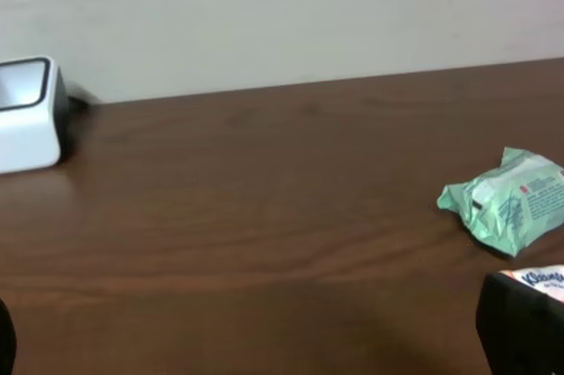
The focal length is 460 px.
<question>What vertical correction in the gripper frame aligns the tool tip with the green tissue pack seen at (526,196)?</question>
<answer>3.5in down.</answer>
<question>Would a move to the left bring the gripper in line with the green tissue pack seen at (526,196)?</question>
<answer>No.</answer>
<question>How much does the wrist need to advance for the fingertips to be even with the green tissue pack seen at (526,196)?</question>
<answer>About 8.5in.</answer>
